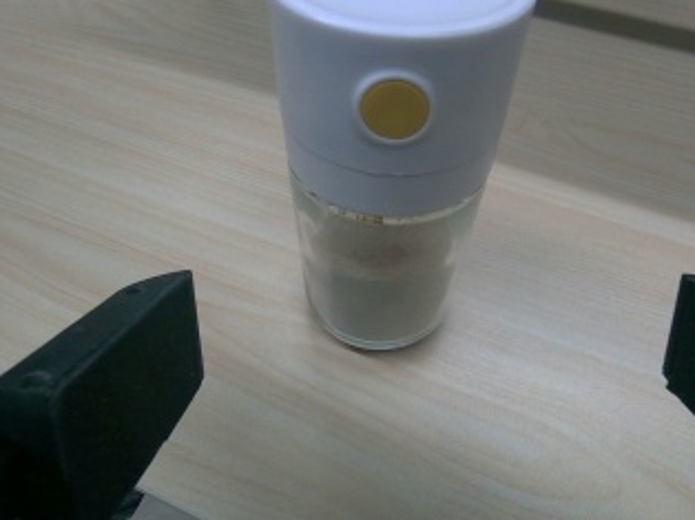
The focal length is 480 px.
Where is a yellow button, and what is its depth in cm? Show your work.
Pixel: (399, 111)
Endpoints: (361, 109), (428, 109)
Size in the image = 428 - 361 = 67 px
Physical size ≈ 1.3 cm
Distance from the camera = focal length * physical size / size in the image = 480 * 1.3 / 67 = 9.3 cm
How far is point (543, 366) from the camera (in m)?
0.183
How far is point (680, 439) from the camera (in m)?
0.168
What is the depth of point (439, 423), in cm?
16.7
